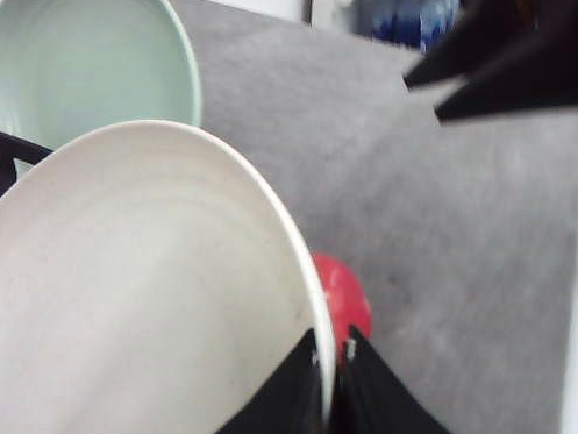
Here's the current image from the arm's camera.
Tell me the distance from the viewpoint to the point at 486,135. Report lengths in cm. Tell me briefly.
The depth of the point at 486,135 is 60.3 centimetres.

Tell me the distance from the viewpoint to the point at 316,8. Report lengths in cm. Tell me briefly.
The depth of the point at 316,8 is 159.3 centimetres.

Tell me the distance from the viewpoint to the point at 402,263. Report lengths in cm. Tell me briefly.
The depth of the point at 402,263 is 41.7 centimetres.

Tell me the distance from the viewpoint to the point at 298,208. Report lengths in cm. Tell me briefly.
The depth of the point at 298,208 is 47.3 centimetres.

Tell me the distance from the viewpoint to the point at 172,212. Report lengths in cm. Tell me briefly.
The depth of the point at 172,212 is 18.3 centimetres.

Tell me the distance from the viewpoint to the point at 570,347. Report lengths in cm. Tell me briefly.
The depth of the point at 570,347 is 35.2 centimetres.

